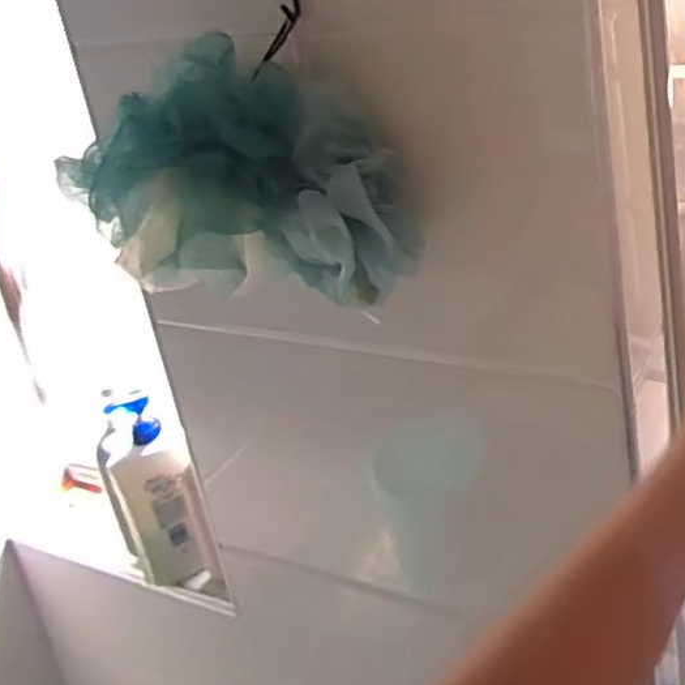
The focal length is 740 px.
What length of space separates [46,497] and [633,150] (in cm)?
109.7

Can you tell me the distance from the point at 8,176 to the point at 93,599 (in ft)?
2.21

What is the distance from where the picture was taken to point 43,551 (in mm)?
1380

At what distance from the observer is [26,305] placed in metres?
1.31

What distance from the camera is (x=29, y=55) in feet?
4.16

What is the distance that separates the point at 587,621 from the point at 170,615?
1.31 m

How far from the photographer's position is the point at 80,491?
55.67 inches

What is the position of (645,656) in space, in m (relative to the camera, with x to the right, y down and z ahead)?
(0.106, 0.104, 0.270)

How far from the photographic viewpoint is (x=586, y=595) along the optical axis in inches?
10.25

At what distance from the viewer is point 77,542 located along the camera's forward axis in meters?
1.39

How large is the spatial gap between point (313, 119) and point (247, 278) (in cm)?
12.4

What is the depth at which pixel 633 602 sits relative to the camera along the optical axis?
25.1 cm

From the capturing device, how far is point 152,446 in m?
1.07

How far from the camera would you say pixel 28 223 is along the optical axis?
127.9cm

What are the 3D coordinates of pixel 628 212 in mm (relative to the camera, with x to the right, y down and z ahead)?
(217, -97, 529)

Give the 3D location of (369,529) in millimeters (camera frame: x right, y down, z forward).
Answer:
(114, 484, 2316)
